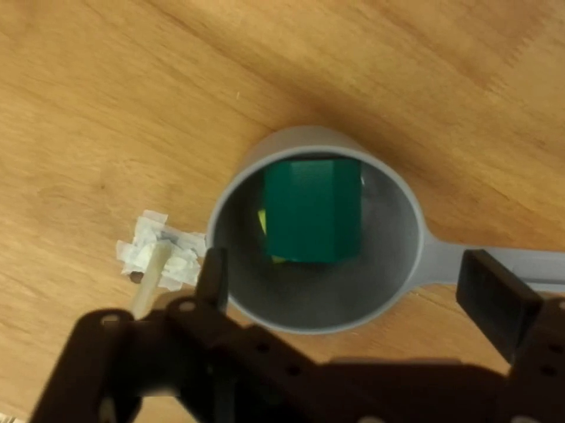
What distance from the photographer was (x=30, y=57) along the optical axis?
0.635ft

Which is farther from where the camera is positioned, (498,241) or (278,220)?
(498,241)

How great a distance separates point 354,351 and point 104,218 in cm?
17.0

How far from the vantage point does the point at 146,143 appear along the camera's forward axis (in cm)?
21.2

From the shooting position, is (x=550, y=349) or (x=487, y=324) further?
(x=487, y=324)

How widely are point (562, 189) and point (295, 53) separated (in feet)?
0.506

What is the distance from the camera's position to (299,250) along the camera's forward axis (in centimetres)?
17.8

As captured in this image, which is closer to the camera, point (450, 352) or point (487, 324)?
point (487, 324)

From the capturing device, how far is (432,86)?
20.5 cm

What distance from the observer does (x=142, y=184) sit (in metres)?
0.222

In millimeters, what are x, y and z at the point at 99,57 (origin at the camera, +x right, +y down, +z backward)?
(-84, -71, -194)

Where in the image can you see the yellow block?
[262,221]

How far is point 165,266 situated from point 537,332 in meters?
0.187

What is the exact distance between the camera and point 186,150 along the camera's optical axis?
21.5cm

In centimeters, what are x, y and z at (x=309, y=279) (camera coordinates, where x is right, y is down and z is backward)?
(1.2, 3.2, -20.4)

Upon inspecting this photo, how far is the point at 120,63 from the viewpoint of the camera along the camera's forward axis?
0.643 feet

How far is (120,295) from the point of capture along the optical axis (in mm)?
251

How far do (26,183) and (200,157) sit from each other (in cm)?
9.3

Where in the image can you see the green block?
[309,211]
